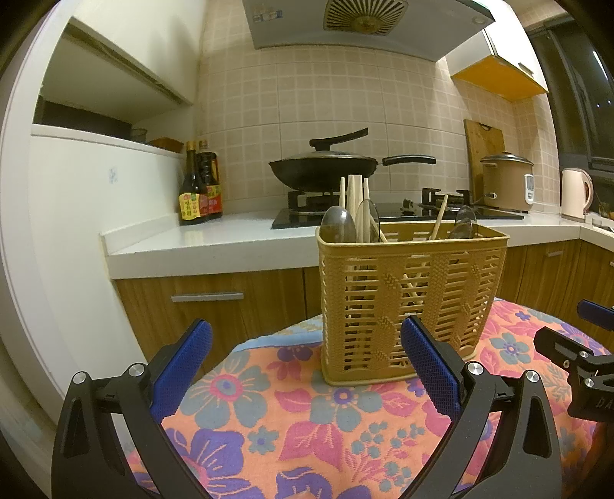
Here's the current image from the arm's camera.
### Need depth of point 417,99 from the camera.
83.9 cm.

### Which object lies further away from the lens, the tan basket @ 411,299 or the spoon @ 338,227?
The spoon.

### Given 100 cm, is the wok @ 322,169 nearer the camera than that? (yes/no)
Yes.

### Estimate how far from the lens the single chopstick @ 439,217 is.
22.5 cm.

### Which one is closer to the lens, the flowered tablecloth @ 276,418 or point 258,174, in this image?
The flowered tablecloth @ 276,418.

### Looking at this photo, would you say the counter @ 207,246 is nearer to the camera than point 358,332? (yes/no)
No.

